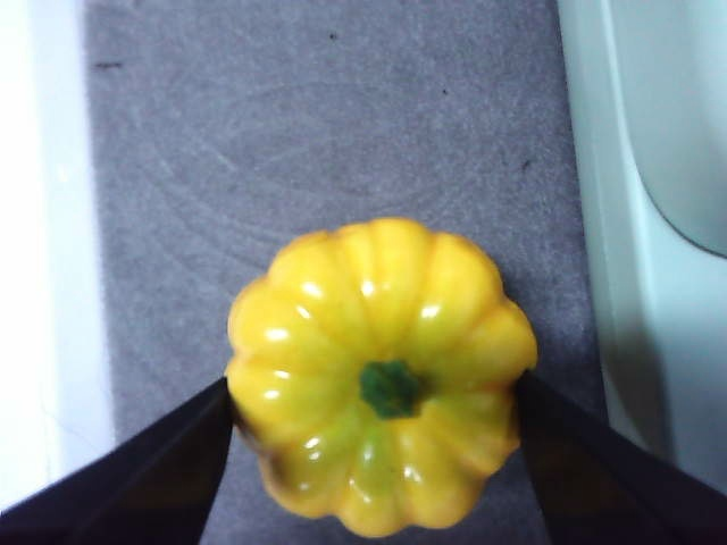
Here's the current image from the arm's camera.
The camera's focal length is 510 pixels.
1. Please compute the straight-line distance between the grey table at (341, 135) and the surface at (142, 365). Measure in millimeters.
I get 95 mm.
2. Given the grey table at (341, 135) and the pumpkin at (379, 368), return the one farther from the camera.
The grey table, it's more distant.
3. Out of the surface at (370, 218) and the surface at (143, 485), which one is the farther away?
the surface at (370, 218)
4. At what distance from the camera does the surface at (181, 520) appear in millimeters?
Roughly 97 mm from the viewpoint.
5. camera distance: the surface at (594, 383) less than the surface at (348, 239)? Return a boolean.
False
6. Checking: how far is the surface at (142, 365) from my camera right now in millimeters?
159 mm or so.
